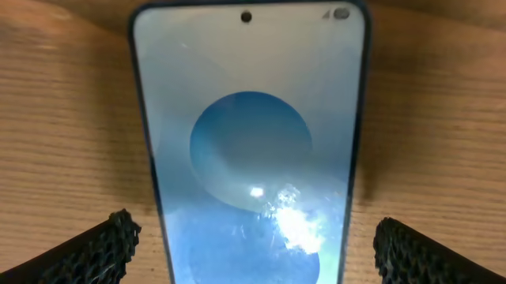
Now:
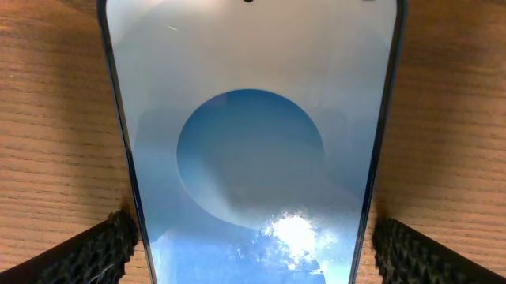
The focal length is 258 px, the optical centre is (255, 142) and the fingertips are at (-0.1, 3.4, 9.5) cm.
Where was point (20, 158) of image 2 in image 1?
[57, 154]
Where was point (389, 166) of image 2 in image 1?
[368, 155]
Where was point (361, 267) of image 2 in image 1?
[352, 249]
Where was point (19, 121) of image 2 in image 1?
[57, 123]
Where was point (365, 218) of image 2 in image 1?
[351, 198]
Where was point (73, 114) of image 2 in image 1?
[102, 116]
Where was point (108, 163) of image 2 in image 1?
[132, 158]
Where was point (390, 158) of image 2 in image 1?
[368, 149]
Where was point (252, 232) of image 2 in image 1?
[254, 215]
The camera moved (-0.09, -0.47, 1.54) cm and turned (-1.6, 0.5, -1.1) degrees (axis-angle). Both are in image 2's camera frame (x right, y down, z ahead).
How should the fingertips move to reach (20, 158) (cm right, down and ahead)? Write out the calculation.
Same point in image 1: (57, 154)
Lens distortion: small
Without the rotation = (57, 154) rotated by (1.6, -0.5, 1.1) degrees = (53, 143)
Parallax in x = 53 − 20 = 33 px
Pixels from centre = 53 − 255 = -202 px
Depth = (focal length × move right − pixels from centre × move ahead) ÷ parallax = (258 × (-0.09) − (-202) × 1.54) ÷ 33 = (-23.22 − (-311.08)) ÷ 33 = 287.86 ÷ 33 = 8.7 cm
Right of the camera = (x − centre x) × depth ÷ focal length = (20 − 255) × 8.7 ÷ 258 = -7.9 cm
Down from the camera = (y − centre y) × depth ÷ focal length = (158 − 142) × 8.7 ÷ 258 = 0.5 cm
From the fingertips = (right, down, depth) − fingertips = (-7.9, 0.5, 8.7) − (-0.1, 3.4, 9.5) = (-7.8, -2.9, -0.8) cm
Between the fingers? no
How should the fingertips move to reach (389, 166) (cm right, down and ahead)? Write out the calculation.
Same point in image 1: (368, 155)
Lens distortion: small
Without the rotation = (368, 155) rotated by (1.6, -0.5, 1.1) degrees = (365, 150)
Parallax in x = 365 − 389 = -24 px
Pixels from centre = 365 − 255 = 110 px
Depth = (focal length × move right − pixels from centre × move ahead) ÷ parallax = (258 × (-0.09) − 110 × 1.54) ÷ (-24) = (-23.22 − 169.4) ÷ (-24) = -192.62 ÷ (-24) = 8.0 cm
Right of the camera = (x − centre x) × depth ÷ focal length = (389 − 255) × 8.0 ÷ 258 = 4.2 cm
Down from the camera = (y − centre y) × depth ÷ focal length = (166 − 142) × 8.0 ÷ 258 = 0.7 cm
From the fingertips = (right, down, depth) − fingertips = (4.2, 0.7, 8.0) − (-0.1, 3.4, 9.5) = (4.3, -2.7, -1.5) cm
Between the fingers? no
